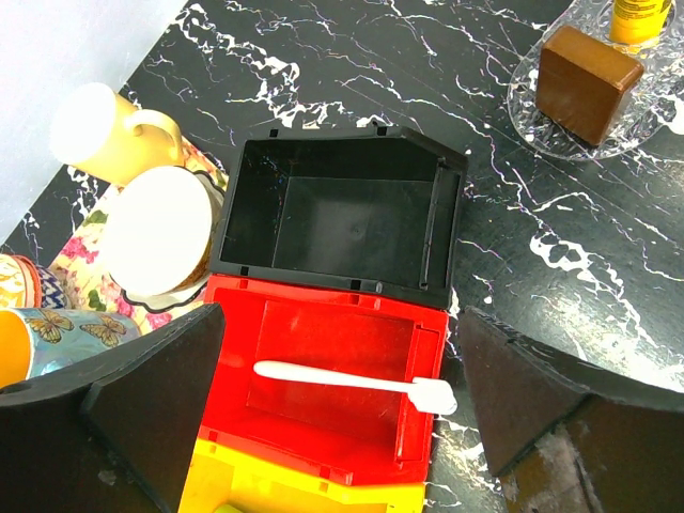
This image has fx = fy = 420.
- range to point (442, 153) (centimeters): 30.9
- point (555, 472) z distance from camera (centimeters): 8.1
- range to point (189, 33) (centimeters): 50.4
